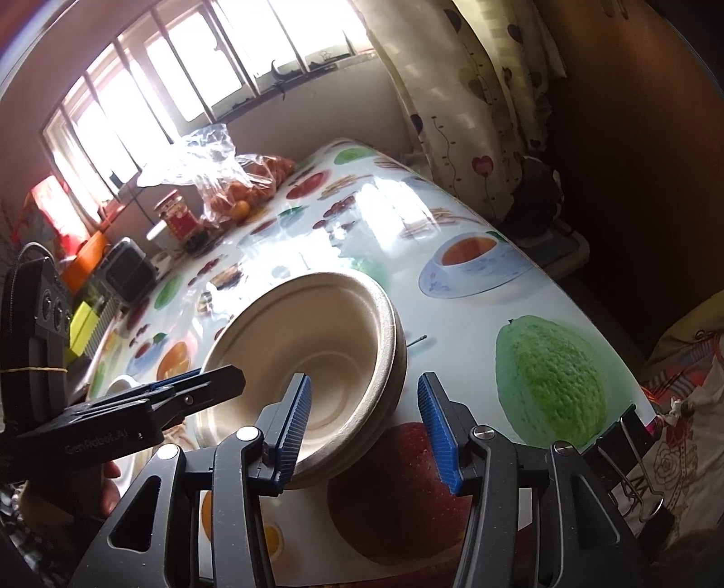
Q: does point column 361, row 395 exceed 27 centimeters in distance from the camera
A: no
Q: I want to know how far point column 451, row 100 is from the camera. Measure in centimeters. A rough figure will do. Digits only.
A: 38
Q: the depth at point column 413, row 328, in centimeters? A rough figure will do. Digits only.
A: 19
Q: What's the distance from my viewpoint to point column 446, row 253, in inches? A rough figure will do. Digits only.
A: 9
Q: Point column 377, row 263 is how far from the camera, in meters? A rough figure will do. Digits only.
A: 0.25
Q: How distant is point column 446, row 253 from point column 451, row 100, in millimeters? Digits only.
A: 370
